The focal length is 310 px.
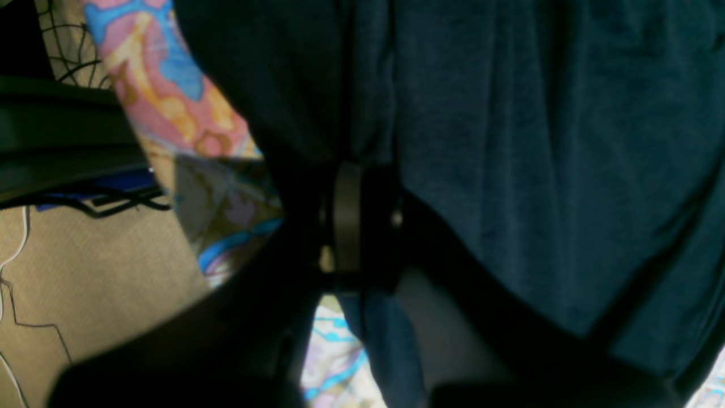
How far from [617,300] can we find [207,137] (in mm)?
205

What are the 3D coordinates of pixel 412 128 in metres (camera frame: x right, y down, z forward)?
(0.017, -0.027, 0.111)

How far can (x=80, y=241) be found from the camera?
76.1 cm

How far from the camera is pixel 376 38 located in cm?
10.2

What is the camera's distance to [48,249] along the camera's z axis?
0.754 metres

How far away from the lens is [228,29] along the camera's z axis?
0.098m

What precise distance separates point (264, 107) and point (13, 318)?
45.08 inches

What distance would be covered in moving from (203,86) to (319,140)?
4.3 centimetres

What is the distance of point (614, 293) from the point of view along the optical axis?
157mm

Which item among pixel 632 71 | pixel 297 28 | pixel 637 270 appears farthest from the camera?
pixel 637 270

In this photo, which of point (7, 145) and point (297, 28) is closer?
point (297, 28)

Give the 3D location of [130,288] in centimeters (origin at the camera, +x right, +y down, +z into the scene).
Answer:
(-60.9, 22.0, 80.7)

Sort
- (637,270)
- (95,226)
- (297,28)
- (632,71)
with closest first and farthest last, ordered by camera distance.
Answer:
(297,28), (632,71), (637,270), (95,226)

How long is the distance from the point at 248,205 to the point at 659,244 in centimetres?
19.7

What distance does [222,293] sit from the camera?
0.063 meters

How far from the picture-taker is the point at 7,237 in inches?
28.81

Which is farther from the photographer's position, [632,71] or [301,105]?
[632,71]

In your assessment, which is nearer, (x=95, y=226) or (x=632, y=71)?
(x=632, y=71)

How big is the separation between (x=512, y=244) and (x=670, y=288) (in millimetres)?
104

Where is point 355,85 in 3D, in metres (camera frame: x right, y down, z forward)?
(-0.002, -0.040, 0.105)

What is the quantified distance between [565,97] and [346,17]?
0.093 m

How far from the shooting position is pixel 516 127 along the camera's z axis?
122 millimetres

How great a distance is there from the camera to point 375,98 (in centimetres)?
10.6
